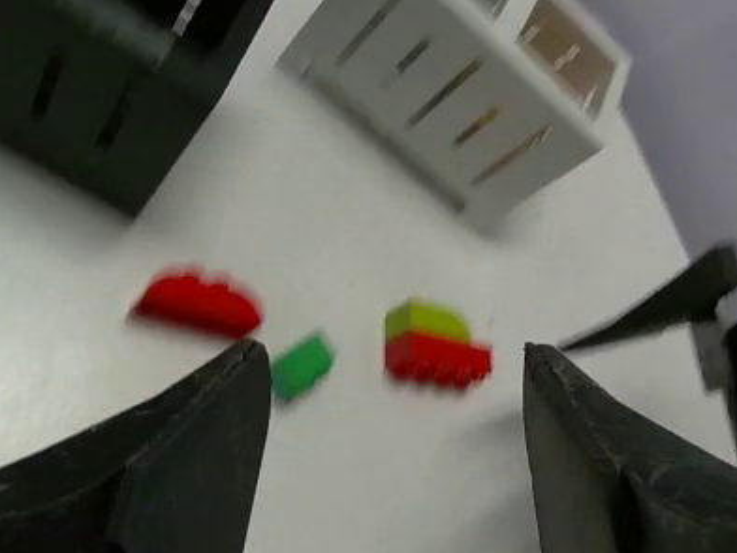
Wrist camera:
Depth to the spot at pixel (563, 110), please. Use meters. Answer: Roughly 0.448 meters.
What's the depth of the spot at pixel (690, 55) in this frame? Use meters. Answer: Roughly 0.728 meters from the viewpoint.
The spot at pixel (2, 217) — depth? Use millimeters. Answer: Maybe 378 millimeters.
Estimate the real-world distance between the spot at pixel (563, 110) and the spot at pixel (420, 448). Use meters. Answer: It's about 0.228 meters.
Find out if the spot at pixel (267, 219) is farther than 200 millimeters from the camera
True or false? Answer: True.
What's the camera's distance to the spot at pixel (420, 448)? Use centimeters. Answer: I'd say 45.9 centimeters.
